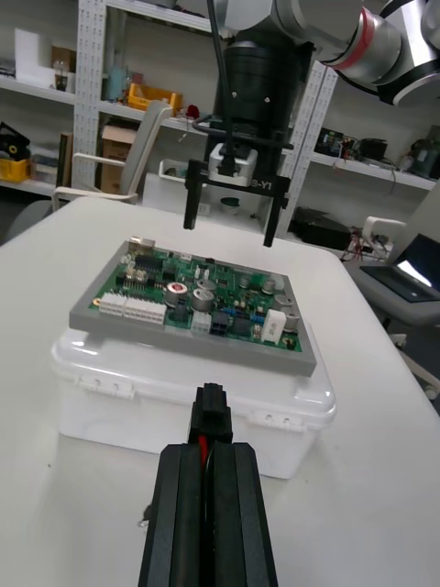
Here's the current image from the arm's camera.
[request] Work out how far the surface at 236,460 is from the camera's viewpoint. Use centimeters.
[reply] Approximately 9.7cm.
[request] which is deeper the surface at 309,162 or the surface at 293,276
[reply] The surface at 309,162 is further.
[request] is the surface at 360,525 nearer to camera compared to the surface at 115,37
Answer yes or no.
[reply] Yes.
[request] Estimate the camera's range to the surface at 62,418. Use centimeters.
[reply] The depth is 32.9cm.
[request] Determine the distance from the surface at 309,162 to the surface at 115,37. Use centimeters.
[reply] Roughly 158.2cm in a straight line.
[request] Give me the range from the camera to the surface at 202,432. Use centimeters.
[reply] 11.0cm.
